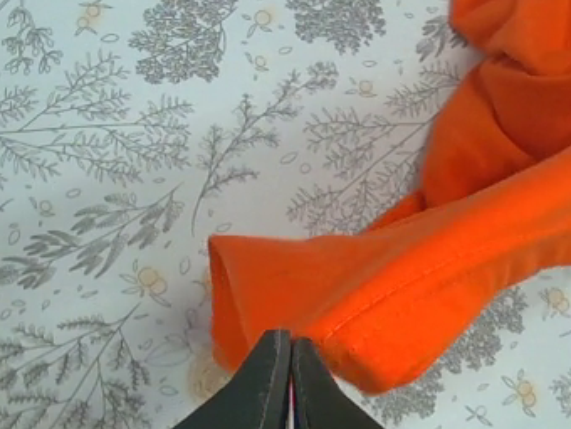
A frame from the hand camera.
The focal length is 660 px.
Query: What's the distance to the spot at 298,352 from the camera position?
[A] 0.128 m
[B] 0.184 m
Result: A
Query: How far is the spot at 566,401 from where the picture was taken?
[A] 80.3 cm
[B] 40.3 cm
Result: B
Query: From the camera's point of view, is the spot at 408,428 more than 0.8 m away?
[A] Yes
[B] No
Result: B
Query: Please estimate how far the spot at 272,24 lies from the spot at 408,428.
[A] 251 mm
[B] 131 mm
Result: A
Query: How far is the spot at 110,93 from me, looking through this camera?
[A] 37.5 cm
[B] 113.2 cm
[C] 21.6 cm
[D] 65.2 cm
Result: A
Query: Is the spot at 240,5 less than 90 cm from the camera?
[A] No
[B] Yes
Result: B
